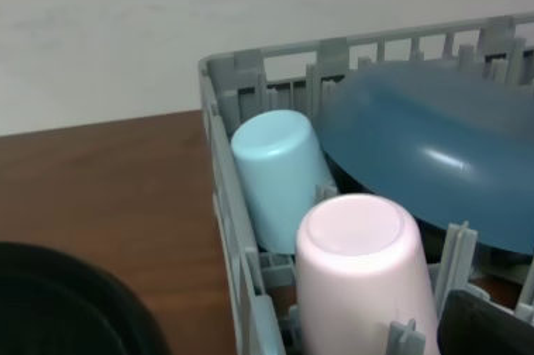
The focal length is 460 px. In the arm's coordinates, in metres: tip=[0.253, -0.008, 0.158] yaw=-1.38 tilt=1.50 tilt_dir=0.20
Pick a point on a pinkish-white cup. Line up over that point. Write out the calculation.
Pinkish-white cup: pixel (367, 288)
Where the gripper would land: below the picture
Error right in the picture ≈ 0.059 m
Error up in the picture ≈ 0.082 m
Picture right, in the arm's axes = (cos(yaw), sin(yaw)) = (cos(-1.38), sin(-1.38)) = (0.190, -0.982)
Picture up, in the arm's axes = (-sin(yaw), cos(yaw)) = (0.982, 0.190)
Move = error right × picture right + error up × picture up = 0.059 × (0.190, -0.982) + 0.082 × (0.982, 0.190) = (0.092, -0.042) m
Target = tip + move = (0.253, -0.008) + (0.092, -0.042) = (0.345, -0.050) m
Length of the move = √(0.092² + (-0.042)²) = 0.101 m
Lined up already (within 0.02 m)? 0.101 ≥ 0.02, so no
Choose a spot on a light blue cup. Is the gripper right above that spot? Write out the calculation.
Light blue cup: pixel (281, 175)
Where the gripper would land: below the picture
Error right in the picture ≈ 0.035 m
Error up in the picture ≈ 0.194 m
Picture right, in the arm's axes = (cos(yaw), sin(yaw)) = (cos(-1.38), sin(-1.38)) = (0.190, -0.982)
Picture up, in the arm's axes = (-sin(yaw), cos(yaw)) = (0.982, 0.190)
Move = error right × picture right + error up × picture up = 0.035 × (0.190, -0.982) + 0.194 × (0.982, 0.190) = (0.197, 0.002) m
Target = tip + move = (0.253, -0.008) + (0.197, 0.002) = (0.450, -0.006) m
Length of the move = √(0.197² + 0.002²) = 0.197 m
Lined up (within 0.02 m)? 0.197 ≥ 0.02, so no
